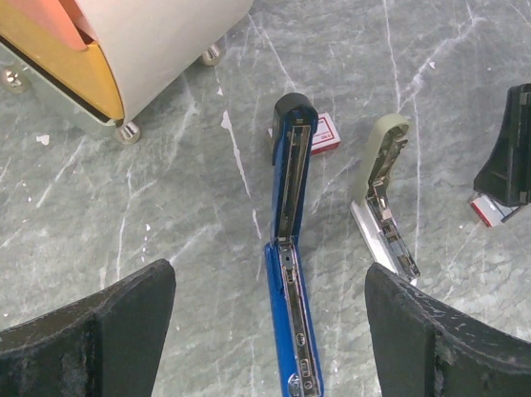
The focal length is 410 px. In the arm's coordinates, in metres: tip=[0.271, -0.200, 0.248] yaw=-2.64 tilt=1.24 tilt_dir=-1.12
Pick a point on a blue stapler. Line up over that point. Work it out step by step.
Blue stapler: pixel (296, 113)
Spot straight below the gripper: (234, 329)
Gap right in the picture ≈ 0.025 m
Gap up in the picture ≈ 0.127 m
Picture right, in the arm's axes = (cos(yaw), sin(yaw)) = (cos(-2.64), sin(-2.64)) = (-0.877, -0.481)
Picture up, in the arm's axes = (-sin(yaw), cos(yaw)) = (0.481, -0.877)
Move = gap right · picture right + gap up · picture up = 0.025 · (-0.877, -0.481) + 0.127 · (0.481, -0.877) = (0.039, -0.123) m
Goal = tip + move = (0.271, -0.200) + (0.039, -0.123) = (0.310, -0.323) m
Distance to move = √(0.039² + (-0.123)²) = 0.129 m
Lined up to begin with (within 0.02 m)? 0.129 ≥ 0.02, so no
